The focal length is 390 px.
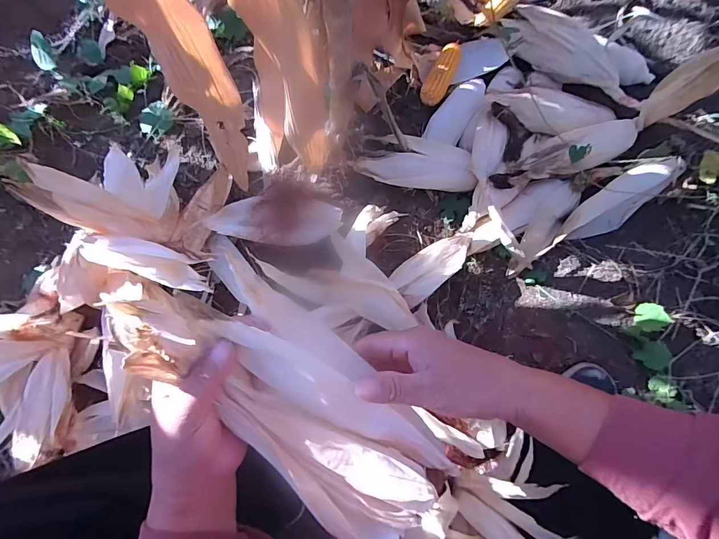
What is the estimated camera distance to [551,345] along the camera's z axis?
0.64 metres

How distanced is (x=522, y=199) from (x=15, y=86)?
1031 mm

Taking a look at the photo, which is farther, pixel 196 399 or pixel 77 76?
pixel 77 76

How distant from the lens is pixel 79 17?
2.165 feet

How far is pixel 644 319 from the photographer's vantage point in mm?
594

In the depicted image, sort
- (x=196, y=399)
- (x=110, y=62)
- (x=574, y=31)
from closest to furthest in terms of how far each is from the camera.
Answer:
1. (x=196, y=399)
2. (x=574, y=31)
3. (x=110, y=62)

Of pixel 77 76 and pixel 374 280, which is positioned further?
pixel 77 76

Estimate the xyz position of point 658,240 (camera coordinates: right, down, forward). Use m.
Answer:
(0.482, -0.047, 0.625)

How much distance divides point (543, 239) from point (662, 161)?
20.7 cm

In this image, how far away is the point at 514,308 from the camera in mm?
691

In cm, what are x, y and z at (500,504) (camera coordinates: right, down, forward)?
(18.9, 31.5, 52.1)

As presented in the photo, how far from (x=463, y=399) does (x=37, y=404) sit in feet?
2.16

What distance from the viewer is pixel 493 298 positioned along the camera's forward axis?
70.5cm

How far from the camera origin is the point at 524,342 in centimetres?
64.8

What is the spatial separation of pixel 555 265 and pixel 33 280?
3.122 ft

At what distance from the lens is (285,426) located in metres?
0.28

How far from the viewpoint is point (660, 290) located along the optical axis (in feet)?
2.01

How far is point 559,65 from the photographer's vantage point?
2.325ft

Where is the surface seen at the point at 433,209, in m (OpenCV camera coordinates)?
(0.141, -0.114, 0.741)

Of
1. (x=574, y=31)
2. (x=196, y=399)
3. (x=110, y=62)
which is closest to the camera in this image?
(x=196, y=399)

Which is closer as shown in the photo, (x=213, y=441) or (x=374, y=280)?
(x=213, y=441)

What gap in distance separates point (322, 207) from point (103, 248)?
325mm

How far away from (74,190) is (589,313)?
0.79 metres
